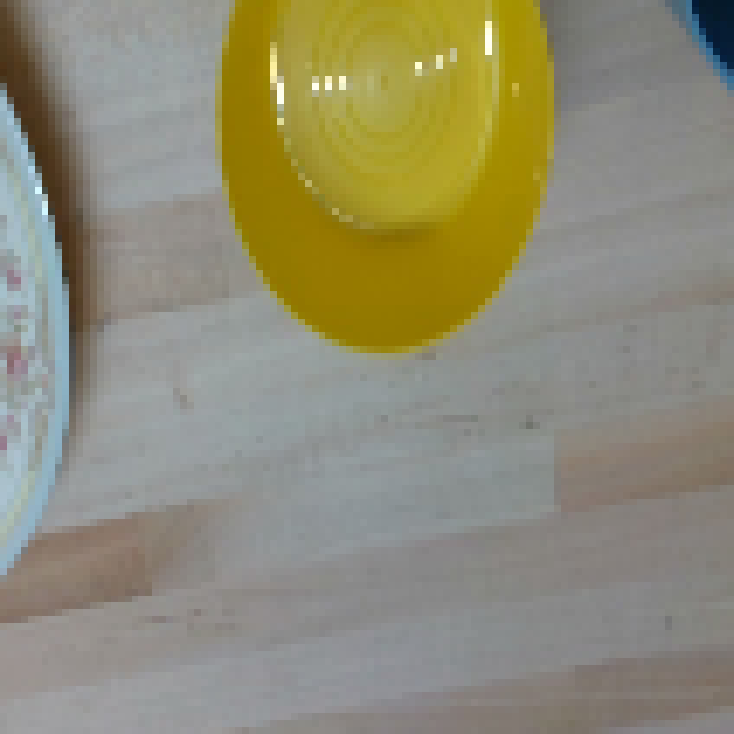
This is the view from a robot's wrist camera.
Query: camera-to-spot at pixel (x=682, y=536) minus camera-to-spot at pixel (x=141, y=225)? Answer in a sentence.
Result: With the spot at pixel (x=141, y=225) set to zero depth, the spot at pixel (x=682, y=536) sits at 5.9 cm.
Query: What depth does the camera see the spot at pixel (x=93, y=259) at? Answer in a sentence.
Result: Relative to the camera, the spot at pixel (x=93, y=259) sits at a depth of 35.4 cm.
Query: Estimate, in the real 3D scene, the distance from the spot at pixel (x=38, y=647) to the shallow yellow bowl @ (x=384, y=114). Answer in a sentence.
Result: In the real scene, the spot at pixel (x=38, y=647) and the shallow yellow bowl @ (x=384, y=114) are separated by 26.7 cm, point to point.
